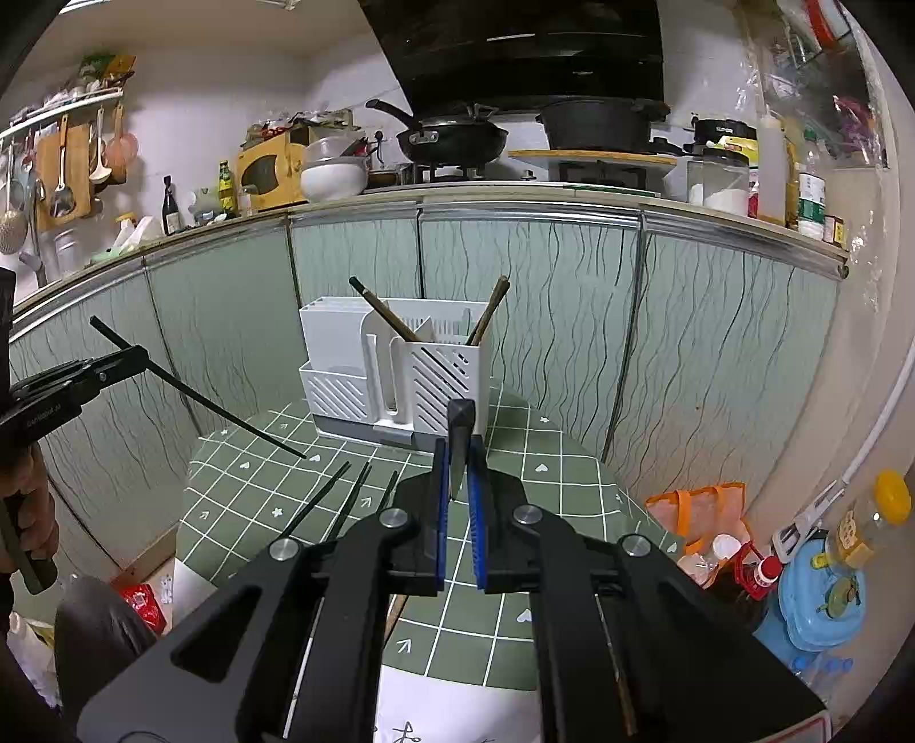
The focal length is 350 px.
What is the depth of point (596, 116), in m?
0.610
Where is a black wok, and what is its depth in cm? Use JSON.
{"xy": [468, 140], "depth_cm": 79.0}
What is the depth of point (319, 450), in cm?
45.4
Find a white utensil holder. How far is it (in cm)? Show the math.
Location: (373, 385)
Opposite edges: (392, 443), (396, 299)
Span in the image = √((396 − 392)² + (443 − 299)²) = 144 px
Real span ≈ 18.3 cm
Distance = focal length × real span / span in the image = 350 × 18.3 / 144 = 44.5 cm
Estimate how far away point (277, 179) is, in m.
1.025
